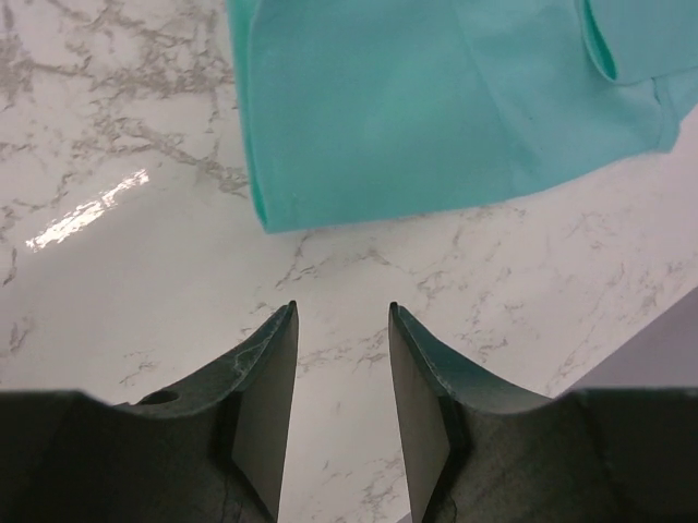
proximity winner the point at (470, 135) vs the point at (36, 80):
the point at (36, 80)
the point at (334, 197) depth (from camera):
8.3 inches
greater camera distance (the point at (189, 77), the point at (252, 282)):
the point at (252, 282)
depth at the point at (96, 240):
7.3 inches
the point at (95, 289) distance from lens:
7.6 inches
distance between the point at (36, 80) and the point at (189, 77):
2.2 inches
